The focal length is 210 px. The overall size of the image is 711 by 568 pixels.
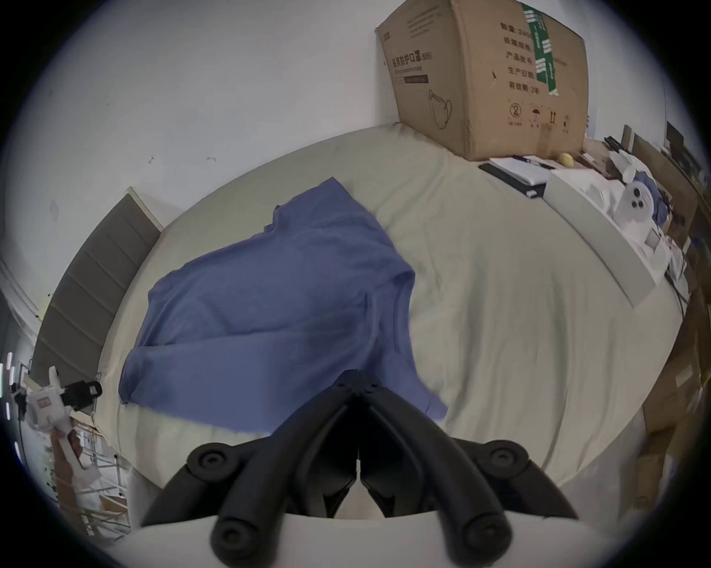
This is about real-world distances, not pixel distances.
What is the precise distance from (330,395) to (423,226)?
282 mm

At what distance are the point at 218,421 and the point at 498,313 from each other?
0.359 meters

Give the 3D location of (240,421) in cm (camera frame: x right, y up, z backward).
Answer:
(-13.5, -16.1, -18.9)

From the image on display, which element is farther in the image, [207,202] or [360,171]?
[207,202]

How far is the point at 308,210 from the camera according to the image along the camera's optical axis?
1.273 ft

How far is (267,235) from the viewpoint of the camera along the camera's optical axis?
375mm

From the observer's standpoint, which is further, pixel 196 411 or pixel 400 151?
pixel 400 151

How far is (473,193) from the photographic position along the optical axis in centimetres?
32.6

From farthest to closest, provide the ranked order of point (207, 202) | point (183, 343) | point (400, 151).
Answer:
point (207, 202) > point (400, 151) > point (183, 343)

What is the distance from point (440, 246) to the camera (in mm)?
272

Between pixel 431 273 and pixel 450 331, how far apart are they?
0.078m

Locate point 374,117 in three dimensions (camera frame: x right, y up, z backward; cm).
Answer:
(9.1, 77.1, -77.3)

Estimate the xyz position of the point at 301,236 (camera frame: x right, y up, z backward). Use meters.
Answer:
(-0.094, 0.084, -0.355)

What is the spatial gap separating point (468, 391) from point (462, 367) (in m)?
0.025

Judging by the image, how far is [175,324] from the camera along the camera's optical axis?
326 mm

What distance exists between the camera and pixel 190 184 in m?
0.824

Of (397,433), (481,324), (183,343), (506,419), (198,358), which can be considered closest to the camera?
(397,433)

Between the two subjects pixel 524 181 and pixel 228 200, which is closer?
pixel 524 181

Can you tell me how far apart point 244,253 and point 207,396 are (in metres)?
0.272

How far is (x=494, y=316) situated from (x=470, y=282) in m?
0.051

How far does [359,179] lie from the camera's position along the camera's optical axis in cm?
44.4

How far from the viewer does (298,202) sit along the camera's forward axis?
411 millimetres

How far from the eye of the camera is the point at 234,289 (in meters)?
0.328
